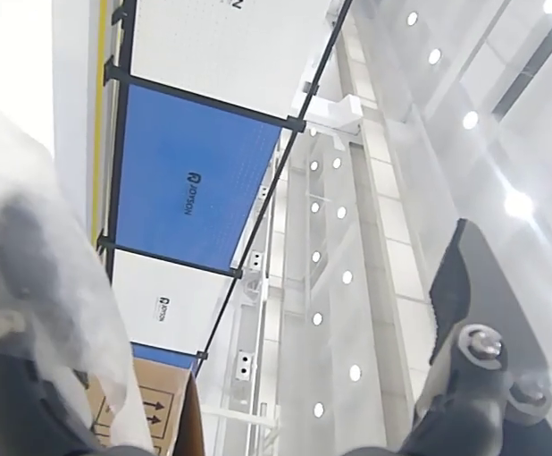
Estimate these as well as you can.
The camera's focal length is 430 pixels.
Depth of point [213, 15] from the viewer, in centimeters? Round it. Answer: 212 cm
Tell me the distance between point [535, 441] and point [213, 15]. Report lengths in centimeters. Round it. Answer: 236 cm
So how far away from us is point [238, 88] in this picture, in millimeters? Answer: 2406 mm
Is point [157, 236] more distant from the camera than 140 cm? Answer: yes
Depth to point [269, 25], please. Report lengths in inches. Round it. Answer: 84 in
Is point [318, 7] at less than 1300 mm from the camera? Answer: no
